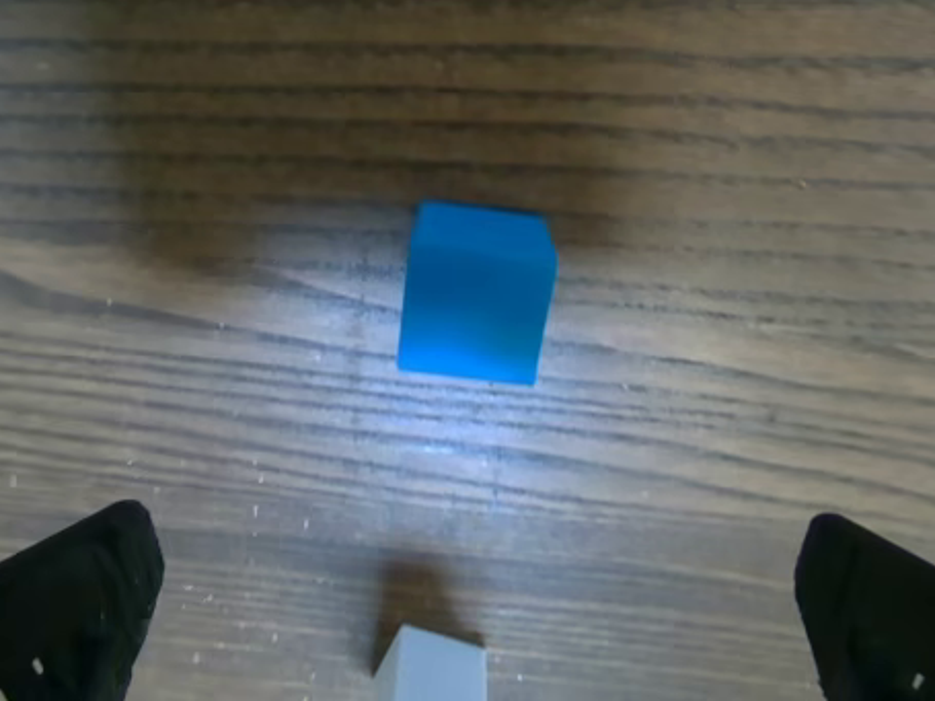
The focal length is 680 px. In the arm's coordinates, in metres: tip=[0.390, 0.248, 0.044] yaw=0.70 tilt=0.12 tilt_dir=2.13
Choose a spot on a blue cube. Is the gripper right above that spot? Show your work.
Blue cube: pixel (477, 297)
Spot straight below the gripper: (475, 371)
Offset right in the image ≈ 0.000 m
Offset up in the image ≈ 0.026 m
Image right, in the arm's axes = (cos(yaw), sin(yaw)) = (cos(0.70), sin(0.70)) = (0.765, 0.644)
Image up, in the arm's axes = (-sin(yaw), cos(yaw)) = (-0.644, 0.765)
Move = offset right × image right + offset up × image up = 0.000 × (0.765, 0.644) + 0.026 × (-0.644, 0.765) = (-0.017, 0.020) m
Target = tip + move = (0.390, 0.248) + (-0.017, 0.020) = (0.373, 0.268) m
Distance to move = √((-0.017)² + 0.020²) = 0.026 m
Lined up (within 0.02 m)? 0.026 ≥ 0.02, so no
